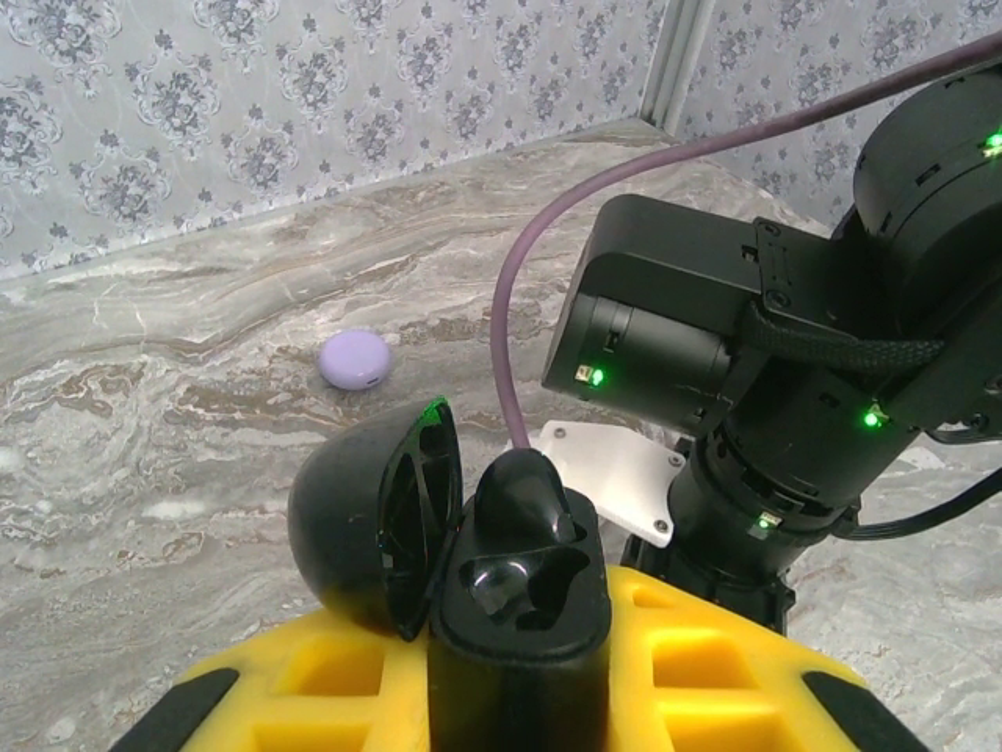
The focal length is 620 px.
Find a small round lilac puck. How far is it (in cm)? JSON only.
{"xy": [353, 359], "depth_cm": 42.6}
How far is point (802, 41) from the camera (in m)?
0.688
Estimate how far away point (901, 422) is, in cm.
17.0
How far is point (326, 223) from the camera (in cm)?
56.5
